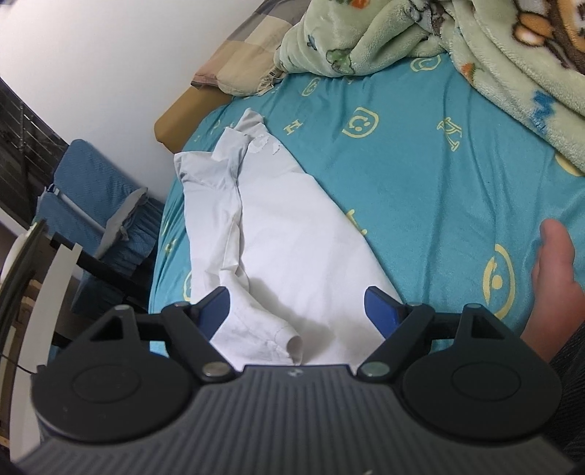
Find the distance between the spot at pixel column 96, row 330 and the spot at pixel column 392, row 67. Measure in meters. 0.599 meters
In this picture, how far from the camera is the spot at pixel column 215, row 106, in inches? 42.7 inches
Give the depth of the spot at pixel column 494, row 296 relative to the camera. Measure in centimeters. 17.2 centimeters
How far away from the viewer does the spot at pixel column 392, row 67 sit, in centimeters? 46.7 centimeters
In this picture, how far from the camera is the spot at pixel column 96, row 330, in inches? 2.6 inches
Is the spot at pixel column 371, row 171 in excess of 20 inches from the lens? No
